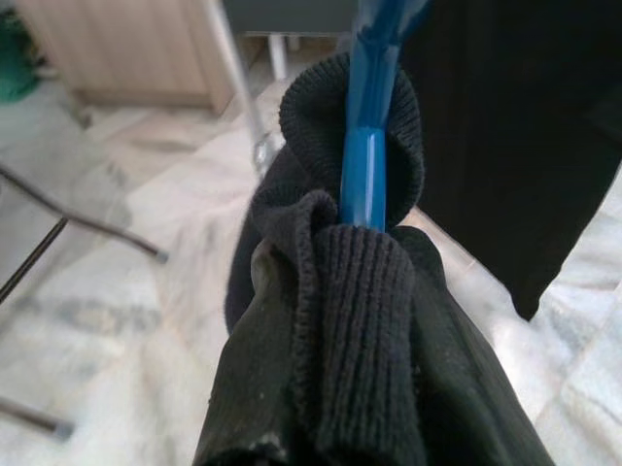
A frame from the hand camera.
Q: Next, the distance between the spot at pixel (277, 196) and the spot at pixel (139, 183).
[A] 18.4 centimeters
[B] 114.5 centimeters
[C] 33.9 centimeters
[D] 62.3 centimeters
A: B
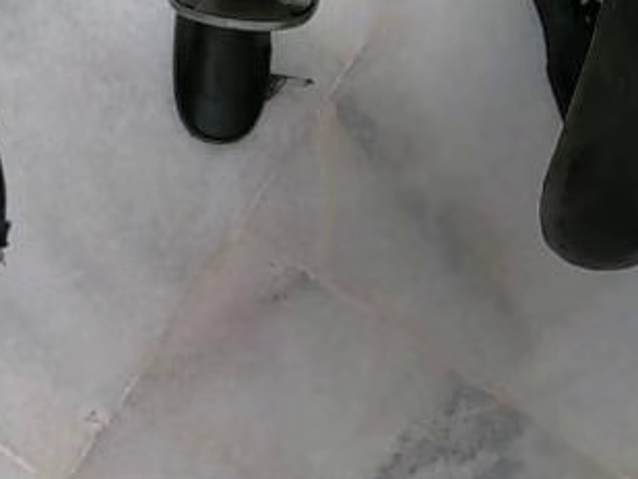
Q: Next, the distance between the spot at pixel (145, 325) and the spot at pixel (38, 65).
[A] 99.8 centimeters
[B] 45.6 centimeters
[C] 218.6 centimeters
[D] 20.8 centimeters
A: D
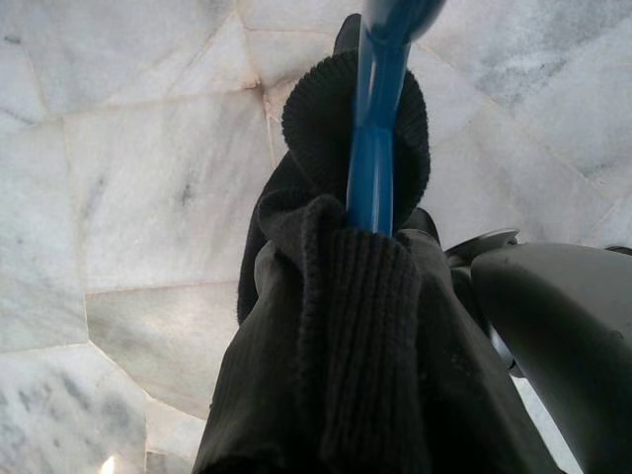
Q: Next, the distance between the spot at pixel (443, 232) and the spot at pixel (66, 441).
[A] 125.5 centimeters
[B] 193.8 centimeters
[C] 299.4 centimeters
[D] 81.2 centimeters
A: D
